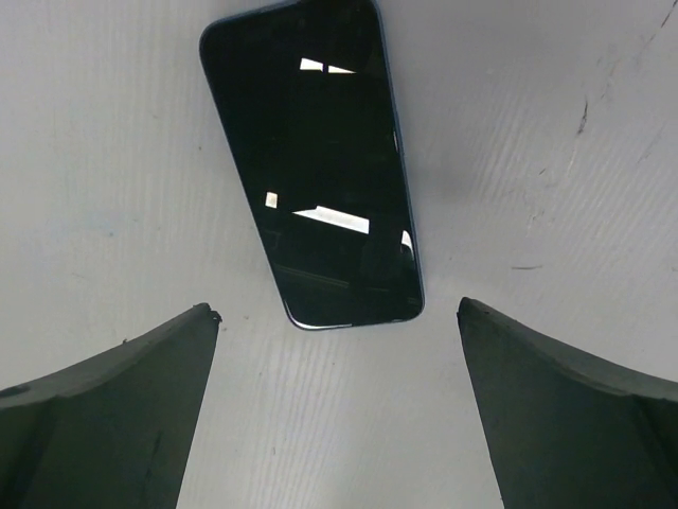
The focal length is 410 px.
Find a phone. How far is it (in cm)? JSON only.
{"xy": [298, 71], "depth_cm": 16.1}
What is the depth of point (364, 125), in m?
0.167
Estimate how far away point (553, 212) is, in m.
0.180
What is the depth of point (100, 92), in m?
0.181
